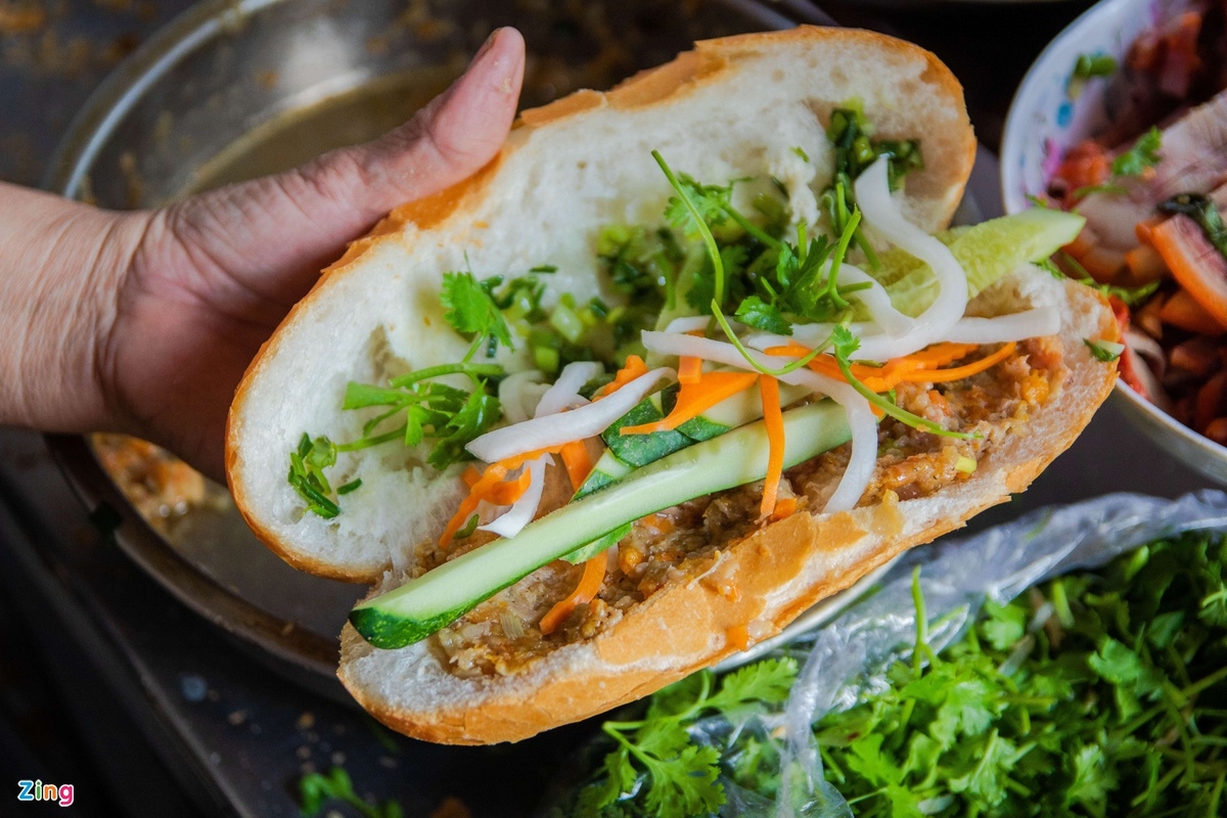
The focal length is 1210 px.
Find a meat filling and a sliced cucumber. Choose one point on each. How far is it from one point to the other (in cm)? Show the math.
Meat filling: pixel (738, 514), depth ~ 27.7 cm
Sliced cucumber: pixel (593, 523), depth ~ 25.9 cm
Offset across the image ~ 3.3 cm
Depth offset = 27.7 - 25.9 = 1.8 cm
Distance = sqrt(offset across the image**2 + depth offset**2) = sqrt(3.3**2 + 1.8**2) = 3.8 cm
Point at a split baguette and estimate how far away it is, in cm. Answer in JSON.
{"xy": [558, 231], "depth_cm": 30.6}
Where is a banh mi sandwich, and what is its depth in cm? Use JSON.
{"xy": [663, 384], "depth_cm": 27.8}
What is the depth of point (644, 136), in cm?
29.8
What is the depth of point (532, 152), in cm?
29.8
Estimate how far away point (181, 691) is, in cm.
35.2
